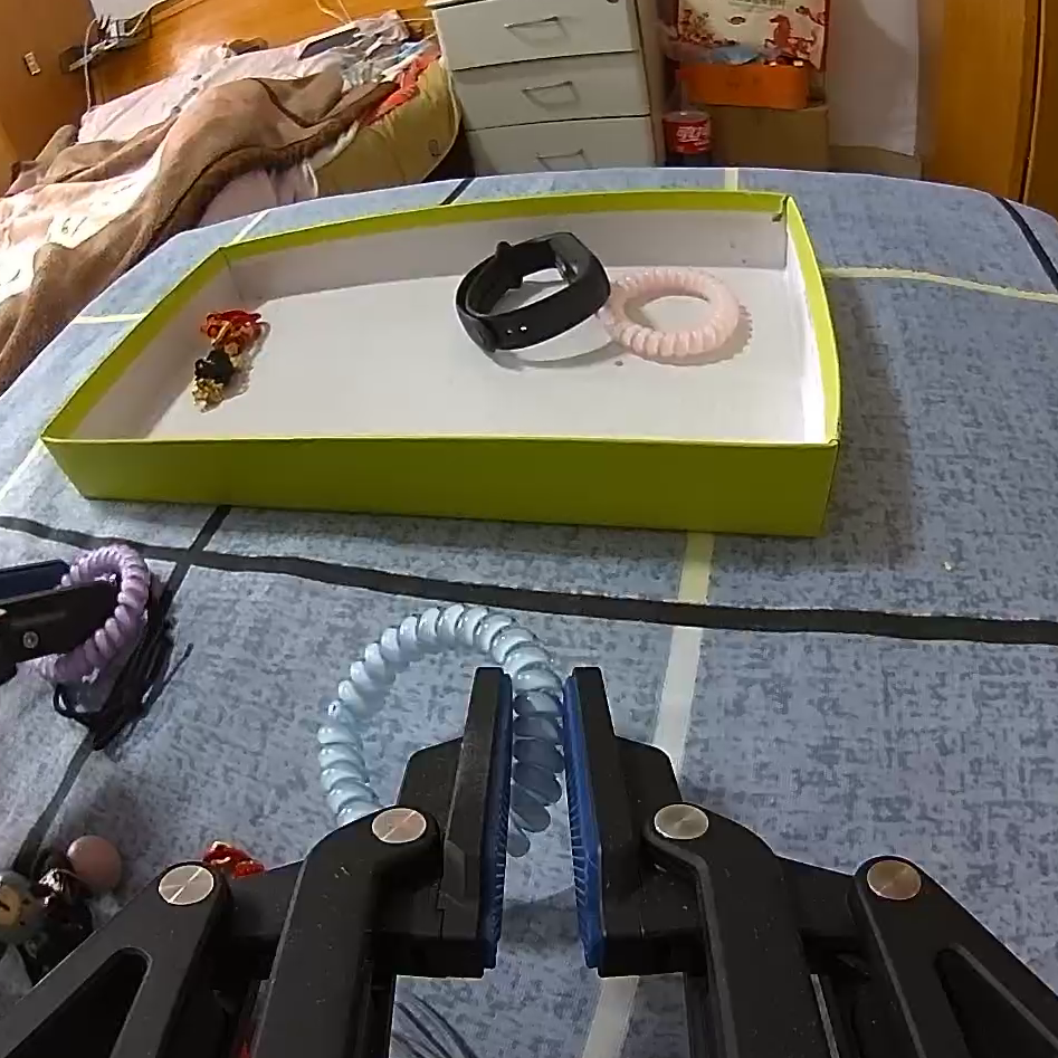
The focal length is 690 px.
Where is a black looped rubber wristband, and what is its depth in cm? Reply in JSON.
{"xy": [563, 254], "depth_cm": 24.1}
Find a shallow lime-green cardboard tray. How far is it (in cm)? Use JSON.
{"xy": [731, 486], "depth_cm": 15.9}
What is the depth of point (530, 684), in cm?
12.0
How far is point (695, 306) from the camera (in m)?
0.24
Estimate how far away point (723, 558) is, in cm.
16.9
